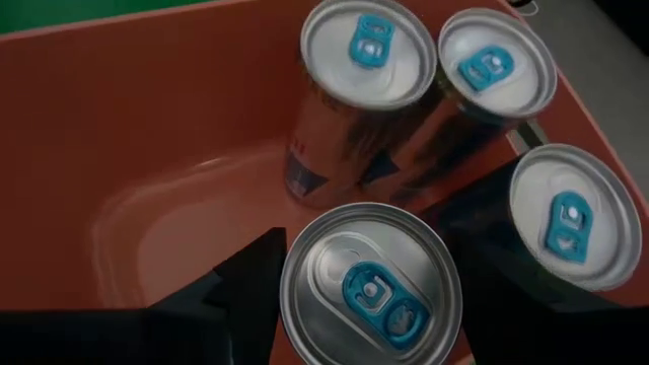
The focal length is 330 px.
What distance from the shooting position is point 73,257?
0.604 ft

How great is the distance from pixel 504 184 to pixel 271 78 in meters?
0.131

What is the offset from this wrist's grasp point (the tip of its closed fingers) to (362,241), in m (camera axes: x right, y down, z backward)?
(0.000, -0.002, 0.013)

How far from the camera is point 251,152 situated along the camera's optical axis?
0.239m

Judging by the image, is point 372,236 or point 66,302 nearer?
point 372,236

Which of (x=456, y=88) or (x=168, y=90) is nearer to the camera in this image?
(x=456, y=88)

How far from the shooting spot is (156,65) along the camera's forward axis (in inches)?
5.91

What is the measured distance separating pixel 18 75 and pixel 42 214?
7.4 cm

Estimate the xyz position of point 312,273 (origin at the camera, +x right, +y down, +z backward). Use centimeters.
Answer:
(-0.4, 2.4, -9.1)

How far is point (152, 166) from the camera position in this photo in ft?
0.692

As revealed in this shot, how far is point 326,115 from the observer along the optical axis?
0.433ft

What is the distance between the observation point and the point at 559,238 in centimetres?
11.4

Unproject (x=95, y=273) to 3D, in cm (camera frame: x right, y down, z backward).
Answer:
(-14.1, 5.4, -19.8)

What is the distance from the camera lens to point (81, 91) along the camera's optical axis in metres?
0.146

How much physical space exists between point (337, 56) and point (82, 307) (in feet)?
0.614

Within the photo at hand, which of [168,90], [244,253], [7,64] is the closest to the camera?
[244,253]

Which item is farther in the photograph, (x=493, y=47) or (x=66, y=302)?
(x=66, y=302)

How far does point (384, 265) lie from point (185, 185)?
0.589 ft

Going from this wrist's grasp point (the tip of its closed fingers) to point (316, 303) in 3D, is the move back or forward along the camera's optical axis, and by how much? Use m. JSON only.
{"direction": "back", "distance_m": 0.021}

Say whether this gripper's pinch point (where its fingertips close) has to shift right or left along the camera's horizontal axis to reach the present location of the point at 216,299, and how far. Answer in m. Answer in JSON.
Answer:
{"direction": "left", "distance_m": 0.031}

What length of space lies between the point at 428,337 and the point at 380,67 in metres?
0.093

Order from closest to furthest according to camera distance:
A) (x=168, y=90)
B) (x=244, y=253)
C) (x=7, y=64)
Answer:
(x=244, y=253), (x=7, y=64), (x=168, y=90)

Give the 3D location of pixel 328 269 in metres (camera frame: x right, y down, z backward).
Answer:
(0.000, 0.024, -0.092)

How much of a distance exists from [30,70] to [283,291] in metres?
0.136

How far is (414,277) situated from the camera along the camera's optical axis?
0.093m

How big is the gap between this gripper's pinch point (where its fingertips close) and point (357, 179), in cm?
9.2

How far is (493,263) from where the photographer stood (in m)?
0.076
